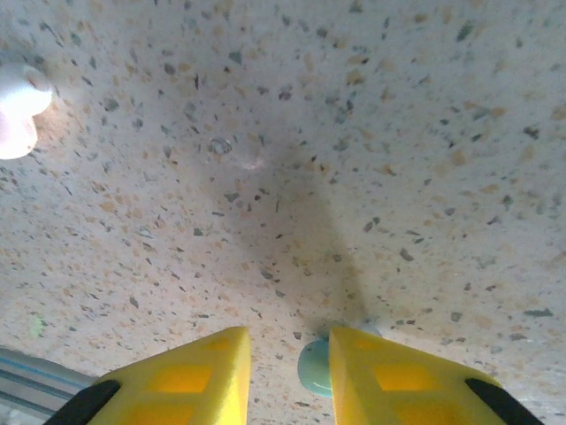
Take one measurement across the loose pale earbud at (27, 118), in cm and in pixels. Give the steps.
Actual span ~ 2.3 cm
Opposite edges: (27, 65), (27, 154)
Span in the image = 154 - 65 = 89 px
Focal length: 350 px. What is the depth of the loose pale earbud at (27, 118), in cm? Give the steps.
Distance = focal length * actual span / span in the image = 350 * 2.3 / 89 = 9.0 cm
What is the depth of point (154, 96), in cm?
8.1
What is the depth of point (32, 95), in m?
0.08
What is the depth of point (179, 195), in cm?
9.4
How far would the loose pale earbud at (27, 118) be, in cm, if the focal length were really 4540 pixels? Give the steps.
Distance = focal length * actual span / span in the image = 4540 * 2.3 / 89 = 117.3 cm
